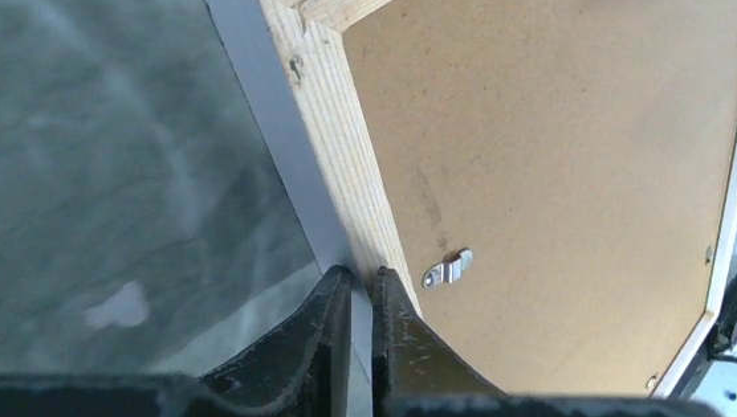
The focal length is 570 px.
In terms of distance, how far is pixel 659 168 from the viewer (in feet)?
0.992

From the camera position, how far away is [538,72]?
188 mm

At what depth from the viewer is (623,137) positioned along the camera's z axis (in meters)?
0.255

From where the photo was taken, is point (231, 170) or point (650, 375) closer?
point (231, 170)

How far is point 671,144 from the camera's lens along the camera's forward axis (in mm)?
303

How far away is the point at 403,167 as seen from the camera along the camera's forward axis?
0.157 meters

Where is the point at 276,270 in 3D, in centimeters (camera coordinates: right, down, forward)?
(-2.3, 1.6, 14.7)

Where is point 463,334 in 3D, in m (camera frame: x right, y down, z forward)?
(0.035, 0.046, 0.208)

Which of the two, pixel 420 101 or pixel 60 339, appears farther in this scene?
pixel 420 101

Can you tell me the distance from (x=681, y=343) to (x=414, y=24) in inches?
18.40

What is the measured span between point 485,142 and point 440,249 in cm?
3.7

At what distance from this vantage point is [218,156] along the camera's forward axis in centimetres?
12.5

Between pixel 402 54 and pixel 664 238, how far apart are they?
0.282 metres

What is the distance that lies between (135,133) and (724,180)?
0.430 m

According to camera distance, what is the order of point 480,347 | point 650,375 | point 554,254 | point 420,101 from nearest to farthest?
point 420,101, point 480,347, point 554,254, point 650,375

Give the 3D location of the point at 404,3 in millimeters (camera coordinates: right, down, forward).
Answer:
(9, -49, 135)

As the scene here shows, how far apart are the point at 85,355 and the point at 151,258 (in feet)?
0.077

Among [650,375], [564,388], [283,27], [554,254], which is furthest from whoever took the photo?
[650,375]

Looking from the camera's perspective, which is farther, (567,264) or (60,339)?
(567,264)

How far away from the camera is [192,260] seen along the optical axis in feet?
0.423

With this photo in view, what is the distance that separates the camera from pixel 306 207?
138mm

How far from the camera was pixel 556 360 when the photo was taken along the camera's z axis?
0.285 metres

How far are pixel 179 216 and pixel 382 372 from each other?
0.063 m
